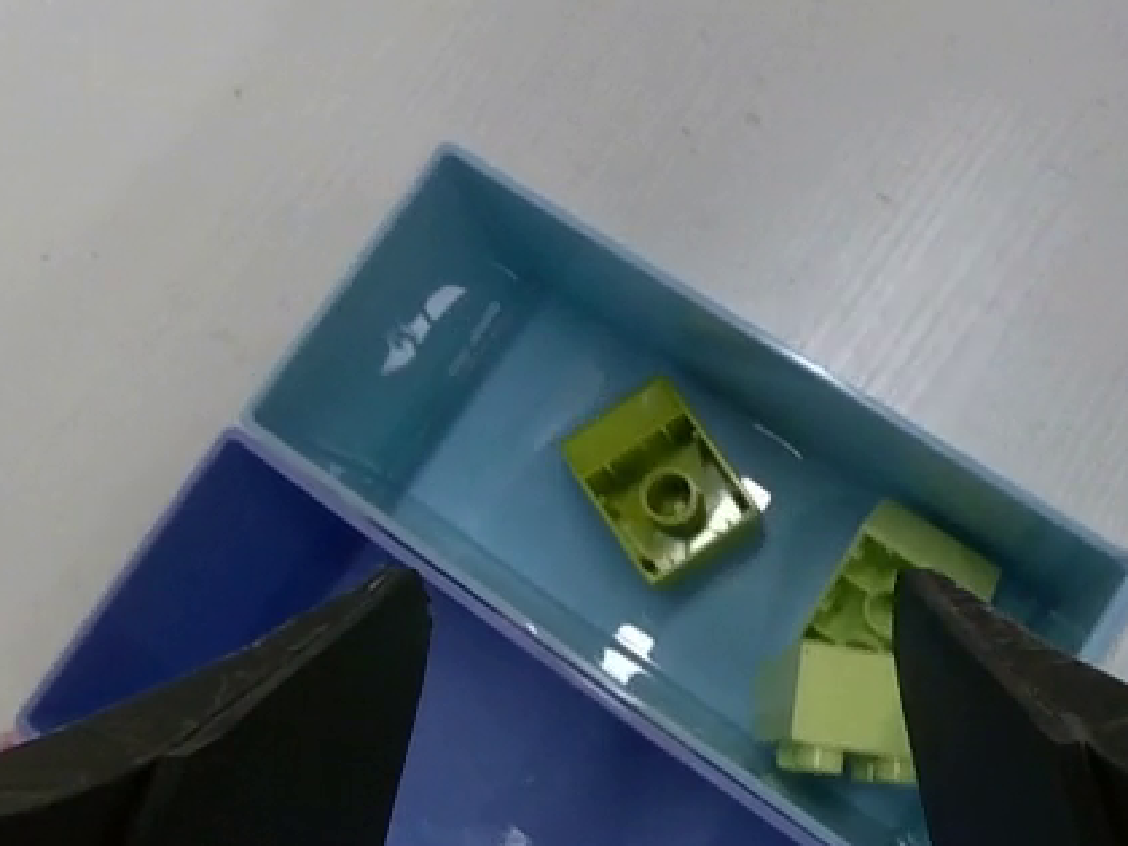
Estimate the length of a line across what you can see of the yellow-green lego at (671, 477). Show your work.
Actual span ≈ 3.2 cm
Endpoints: (605, 522), (714, 449)
Span in pixels = sqrt((714 - 605)^2 + (522 - 449)^2) = 131 px
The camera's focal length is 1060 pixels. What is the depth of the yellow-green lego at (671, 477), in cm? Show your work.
Distance = focal length * actual span / span in pixels = 1060 * 3.2 / 131 = 25.9 cm
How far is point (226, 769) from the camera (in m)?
0.09
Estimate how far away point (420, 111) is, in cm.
30.7
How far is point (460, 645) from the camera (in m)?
0.27
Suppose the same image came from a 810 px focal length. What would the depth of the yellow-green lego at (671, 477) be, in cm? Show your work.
Distance = focal length * actual span / span in pixels = 810 * 3.2 / 131 = 19.8 cm
